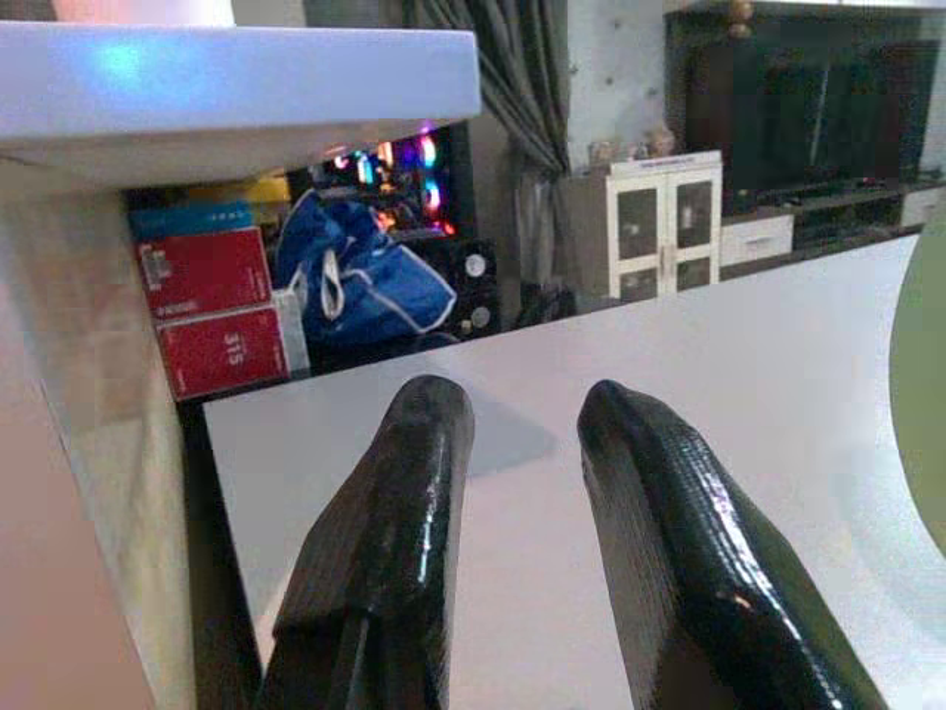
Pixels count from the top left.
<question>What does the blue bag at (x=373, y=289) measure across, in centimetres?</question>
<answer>I'd estimate 24.2 cm.</answer>
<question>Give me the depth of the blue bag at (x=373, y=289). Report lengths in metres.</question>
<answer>It's roughly 0.912 m from the lens.</answer>
